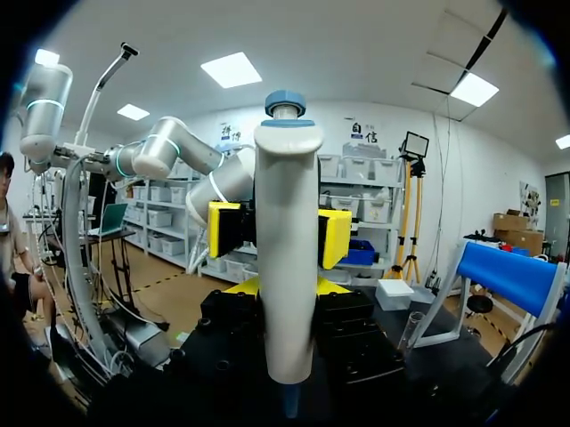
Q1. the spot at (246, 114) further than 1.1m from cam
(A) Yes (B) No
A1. A

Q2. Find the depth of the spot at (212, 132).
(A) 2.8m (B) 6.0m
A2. A

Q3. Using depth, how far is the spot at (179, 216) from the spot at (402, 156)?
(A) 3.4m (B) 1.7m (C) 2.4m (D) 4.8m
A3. A

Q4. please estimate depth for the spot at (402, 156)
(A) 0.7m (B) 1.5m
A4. B

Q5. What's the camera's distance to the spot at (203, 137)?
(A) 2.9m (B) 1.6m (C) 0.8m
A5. A

